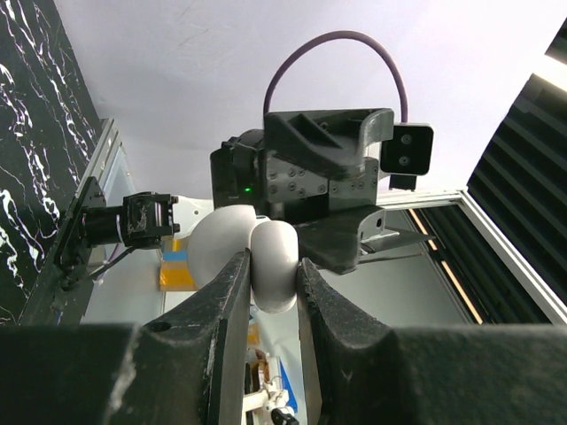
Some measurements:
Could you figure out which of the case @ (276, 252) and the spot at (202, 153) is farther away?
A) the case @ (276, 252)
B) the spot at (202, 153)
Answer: B
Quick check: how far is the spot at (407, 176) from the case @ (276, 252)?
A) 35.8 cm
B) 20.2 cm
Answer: B
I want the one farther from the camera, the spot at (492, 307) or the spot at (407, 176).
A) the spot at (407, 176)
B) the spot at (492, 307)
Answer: B
